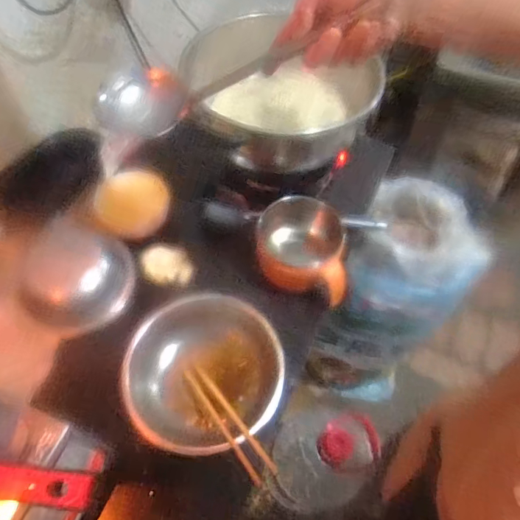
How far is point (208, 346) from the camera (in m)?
0.593
